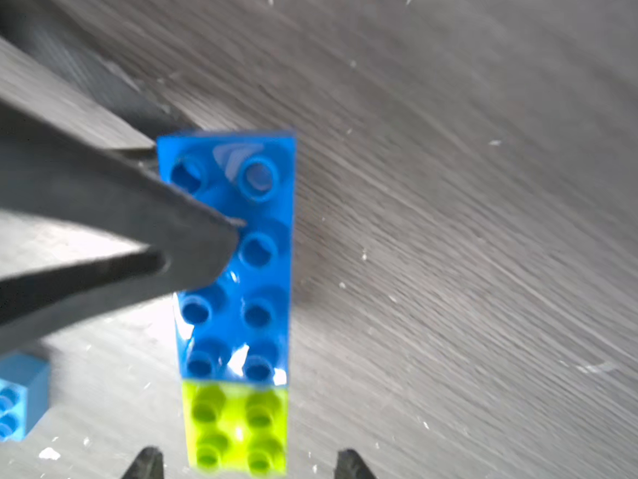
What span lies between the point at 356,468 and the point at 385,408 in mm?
97

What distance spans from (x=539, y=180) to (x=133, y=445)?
218mm

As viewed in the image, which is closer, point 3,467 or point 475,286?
point 475,286

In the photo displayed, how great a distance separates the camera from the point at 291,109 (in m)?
0.14

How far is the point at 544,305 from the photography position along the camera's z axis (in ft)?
0.53

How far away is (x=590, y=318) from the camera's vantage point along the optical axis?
16.2cm

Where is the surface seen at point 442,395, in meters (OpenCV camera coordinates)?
(0.054, 0.066, 0.173)

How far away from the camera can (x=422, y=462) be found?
184mm

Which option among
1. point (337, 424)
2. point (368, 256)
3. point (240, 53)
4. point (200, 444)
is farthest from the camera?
point (337, 424)

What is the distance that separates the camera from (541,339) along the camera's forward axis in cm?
16.5

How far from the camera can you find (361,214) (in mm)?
147

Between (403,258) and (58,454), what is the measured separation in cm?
20.9

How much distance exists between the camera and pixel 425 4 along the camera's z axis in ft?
0.42

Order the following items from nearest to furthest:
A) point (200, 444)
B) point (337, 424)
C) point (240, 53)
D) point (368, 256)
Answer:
point (200, 444) < point (240, 53) < point (368, 256) < point (337, 424)

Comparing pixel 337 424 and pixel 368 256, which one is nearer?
pixel 368 256

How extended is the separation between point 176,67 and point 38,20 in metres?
0.06

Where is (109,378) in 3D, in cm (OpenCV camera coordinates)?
(-10.5, 6.5, 16.9)

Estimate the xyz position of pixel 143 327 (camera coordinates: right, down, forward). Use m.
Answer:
(-0.082, 0.038, 0.161)

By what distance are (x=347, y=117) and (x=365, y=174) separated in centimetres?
2.0

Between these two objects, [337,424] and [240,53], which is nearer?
[240,53]

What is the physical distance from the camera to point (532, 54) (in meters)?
0.13

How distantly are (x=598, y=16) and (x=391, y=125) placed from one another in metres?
0.07

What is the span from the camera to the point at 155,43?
12.7 cm
